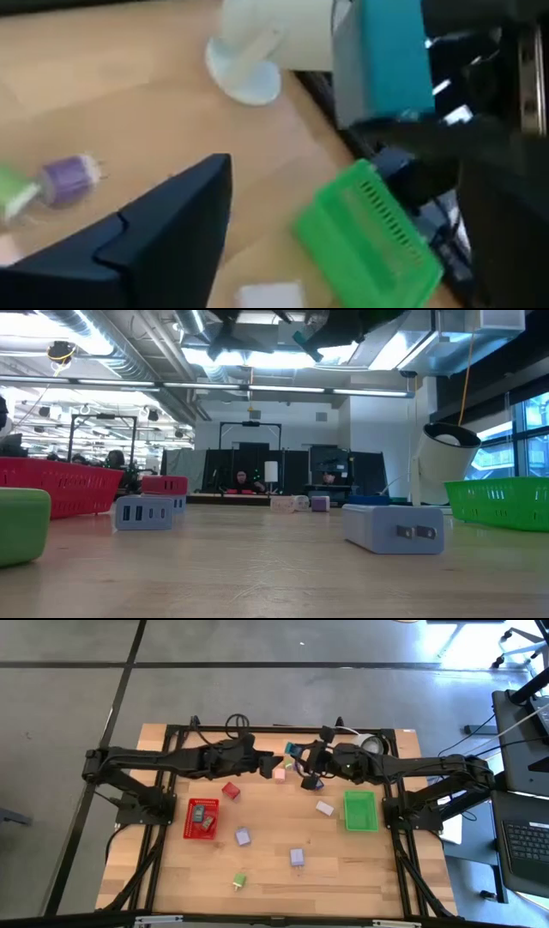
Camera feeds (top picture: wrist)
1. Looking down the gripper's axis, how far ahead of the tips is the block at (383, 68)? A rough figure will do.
0.02 meters.
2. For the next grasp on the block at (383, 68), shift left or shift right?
Right.
